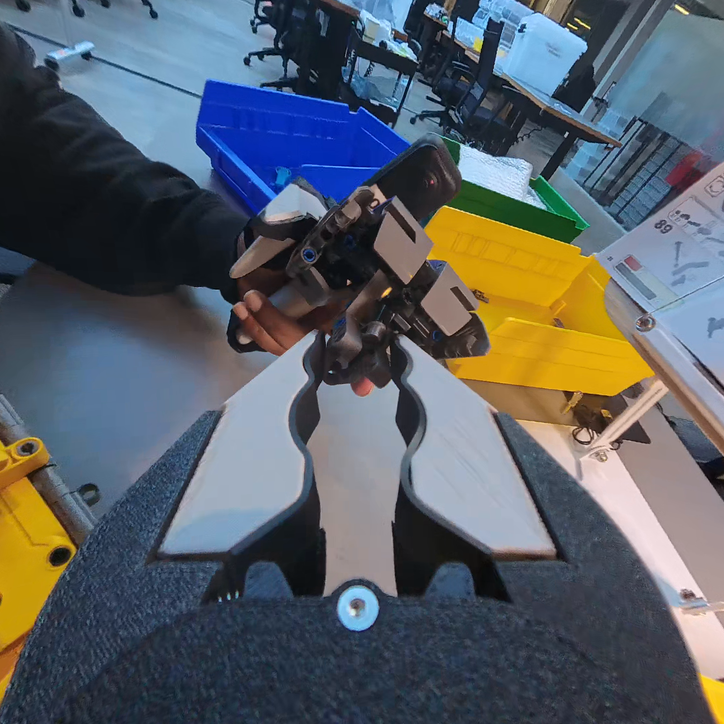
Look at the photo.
distance from camera to the spot at [90, 275]? [millimetres] Leave out the unit.
Answer:
314
Give the depth of the spot at [258, 250] relative to the camera. [millimetres] Leave out the unit.
Answer:
188
the spot at [344, 158] vs the spot at [518, 505], which is further away
Answer:
spot at [344, 158]
Am I right that the spot at [199, 473] is closer to the camera than the spot at [281, 609], or not? True or false?
Answer:
false
What distance separates the spot at [12, 653] from the camera? [millimetres] Leave out the unit.
Answer:
102
